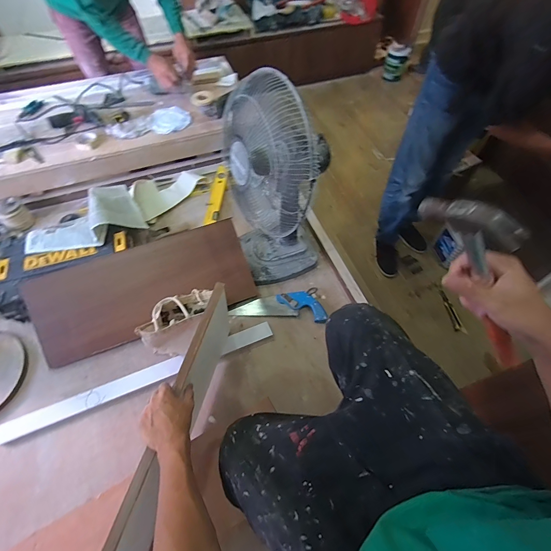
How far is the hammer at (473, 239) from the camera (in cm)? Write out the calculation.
Edge pixels: (426, 198), (517, 363)
Physical span across the view ≈ 24.3 cm
Apparent span = √((517 - 426)² + (363 - 198)²) = 188 px
Focal length ≈ 310 px
Depth = focal length · physical span / apparent span = 310 · 24.3 / 188 = 40.1 cm
